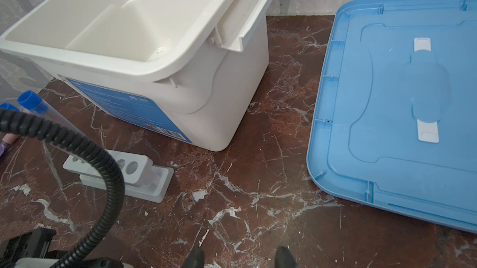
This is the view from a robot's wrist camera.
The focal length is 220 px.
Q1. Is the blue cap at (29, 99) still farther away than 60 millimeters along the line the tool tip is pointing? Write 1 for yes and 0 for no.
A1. 1

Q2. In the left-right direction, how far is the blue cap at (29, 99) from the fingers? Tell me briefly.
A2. Best guess: 192 millimeters left.

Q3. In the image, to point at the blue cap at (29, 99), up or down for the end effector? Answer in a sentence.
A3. Move the hand up.

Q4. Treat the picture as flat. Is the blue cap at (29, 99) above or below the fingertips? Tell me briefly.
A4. In the picture, the blue cap at (29, 99) is above the fingertips.

